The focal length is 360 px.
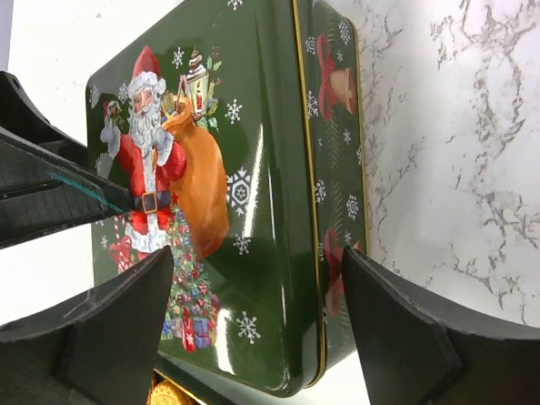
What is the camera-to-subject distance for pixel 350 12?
0.589ft

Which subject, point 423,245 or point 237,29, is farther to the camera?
point 423,245

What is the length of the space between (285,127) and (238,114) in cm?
2.0

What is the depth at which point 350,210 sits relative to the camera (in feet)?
0.51

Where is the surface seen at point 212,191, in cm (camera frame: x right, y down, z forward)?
(-2.4, -0.4, 14.6)

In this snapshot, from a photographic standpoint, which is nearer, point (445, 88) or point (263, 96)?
point (263, 96)

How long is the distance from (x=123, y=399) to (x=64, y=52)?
0.43 meters

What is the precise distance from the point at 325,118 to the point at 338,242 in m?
0.05

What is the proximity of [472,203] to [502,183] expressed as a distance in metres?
0.01

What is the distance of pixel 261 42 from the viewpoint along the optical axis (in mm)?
126

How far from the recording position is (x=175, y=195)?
164mm

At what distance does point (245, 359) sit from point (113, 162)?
0.444 ft

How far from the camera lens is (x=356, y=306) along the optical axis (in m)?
0.13

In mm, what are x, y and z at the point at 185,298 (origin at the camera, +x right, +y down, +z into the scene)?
(-39, 44, 162)

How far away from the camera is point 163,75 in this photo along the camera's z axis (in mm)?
167

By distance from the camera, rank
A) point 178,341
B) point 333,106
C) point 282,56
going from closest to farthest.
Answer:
point 282,56
point 333,106
point 178,341

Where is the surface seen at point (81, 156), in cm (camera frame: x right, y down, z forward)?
(-13.7, -3.3, 25.3)

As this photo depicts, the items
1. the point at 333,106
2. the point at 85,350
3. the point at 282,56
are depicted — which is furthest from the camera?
the point at 333,106

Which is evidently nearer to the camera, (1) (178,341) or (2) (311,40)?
(2) (311,40)

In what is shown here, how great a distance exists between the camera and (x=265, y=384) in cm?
13.1

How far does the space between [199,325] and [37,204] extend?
0.332 feet

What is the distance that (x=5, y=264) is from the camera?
574 mm

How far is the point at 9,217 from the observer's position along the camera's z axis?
6.60 inches
